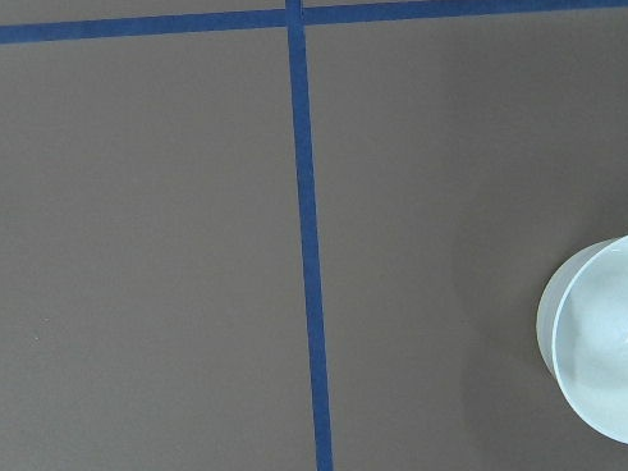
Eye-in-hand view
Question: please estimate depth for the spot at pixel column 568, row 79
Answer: Around 14.0 inches

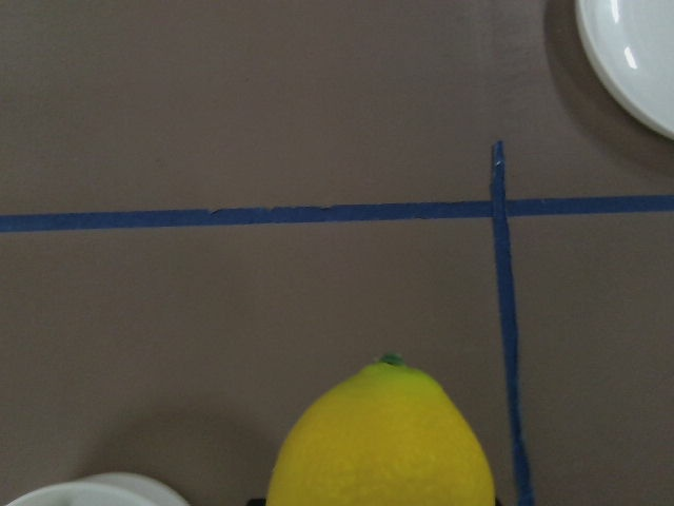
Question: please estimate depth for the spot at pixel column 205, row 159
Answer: Around 11.2 inches

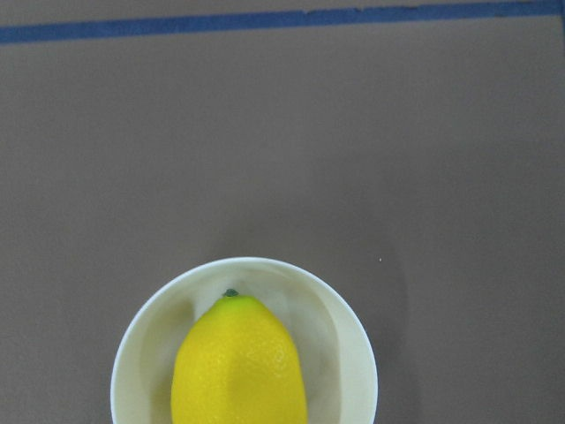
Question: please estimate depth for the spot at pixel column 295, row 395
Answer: Around 7.4 inches

